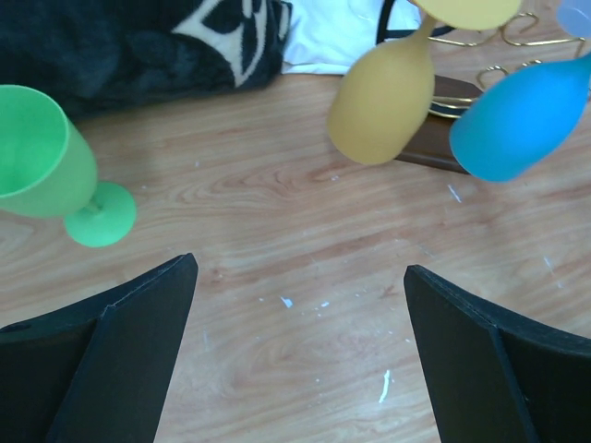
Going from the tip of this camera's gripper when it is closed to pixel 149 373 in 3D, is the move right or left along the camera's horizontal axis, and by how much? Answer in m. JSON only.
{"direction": "left", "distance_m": 0.045}

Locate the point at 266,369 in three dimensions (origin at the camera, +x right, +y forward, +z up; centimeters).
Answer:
(-3.6, 37.1, -14.9)

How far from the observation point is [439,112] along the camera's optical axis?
0.456 m

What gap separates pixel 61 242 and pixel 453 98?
506mm

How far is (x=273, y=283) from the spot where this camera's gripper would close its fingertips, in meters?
0.253

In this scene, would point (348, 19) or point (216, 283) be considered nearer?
point (216, 283)

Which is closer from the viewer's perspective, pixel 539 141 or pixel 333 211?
pixel 539 141

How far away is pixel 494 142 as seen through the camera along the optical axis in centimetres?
30.6

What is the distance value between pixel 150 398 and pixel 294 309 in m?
0.288

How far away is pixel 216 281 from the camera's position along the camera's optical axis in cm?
38.9

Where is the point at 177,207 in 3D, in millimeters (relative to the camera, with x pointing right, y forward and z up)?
(-139, 406, 20)

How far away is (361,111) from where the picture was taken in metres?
0.287

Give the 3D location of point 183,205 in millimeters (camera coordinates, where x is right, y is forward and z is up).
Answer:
(-133, 407, 22)

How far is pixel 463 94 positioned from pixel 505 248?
214 millimetres

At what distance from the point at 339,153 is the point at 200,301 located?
0.786 ft

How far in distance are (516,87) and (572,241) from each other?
0.286 meters

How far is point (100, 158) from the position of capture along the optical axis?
0.409m

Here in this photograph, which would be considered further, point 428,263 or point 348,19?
point 348,19

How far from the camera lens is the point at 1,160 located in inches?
11.14

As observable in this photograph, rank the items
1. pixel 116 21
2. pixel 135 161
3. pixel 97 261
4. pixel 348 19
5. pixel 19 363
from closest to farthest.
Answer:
pixel 19 363 < pixel 116 21 < pixel 97 261 < pixel 135 161 < pixel 348 19

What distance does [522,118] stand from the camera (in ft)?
0.923

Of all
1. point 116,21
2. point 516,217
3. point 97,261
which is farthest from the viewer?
point 516,217

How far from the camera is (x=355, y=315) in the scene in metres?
0.398

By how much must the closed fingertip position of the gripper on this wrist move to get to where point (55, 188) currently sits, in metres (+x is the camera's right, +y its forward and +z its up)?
(-0.169, 0.097, 0.043)

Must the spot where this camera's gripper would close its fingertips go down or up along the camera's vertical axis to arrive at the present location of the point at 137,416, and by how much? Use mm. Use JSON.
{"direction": "down", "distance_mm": 36}

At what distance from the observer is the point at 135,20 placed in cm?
28.2

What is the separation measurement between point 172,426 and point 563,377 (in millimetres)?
373
